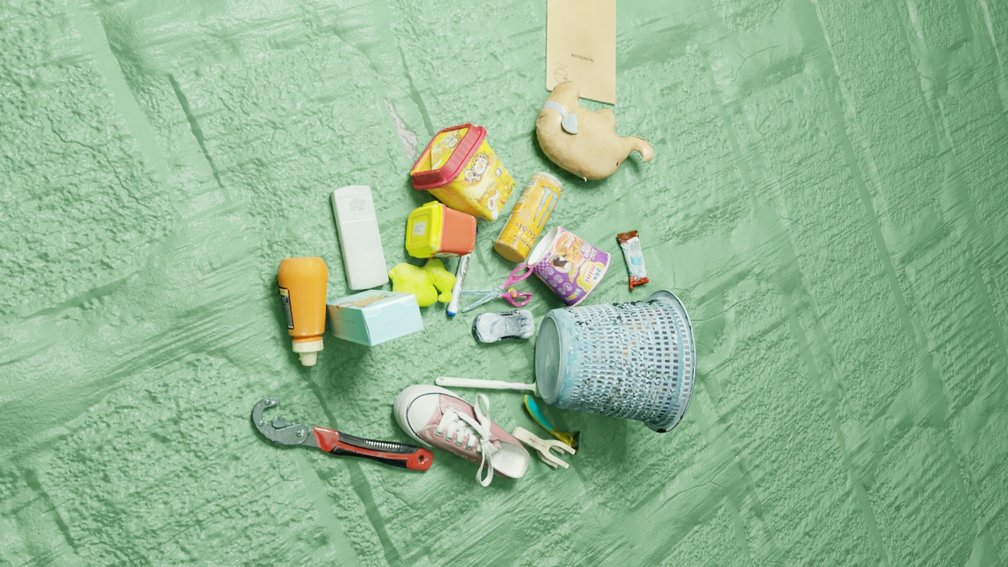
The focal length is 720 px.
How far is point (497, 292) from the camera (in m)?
1.121
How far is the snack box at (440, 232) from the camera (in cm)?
107.3
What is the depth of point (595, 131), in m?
1.181
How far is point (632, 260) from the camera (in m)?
1.267
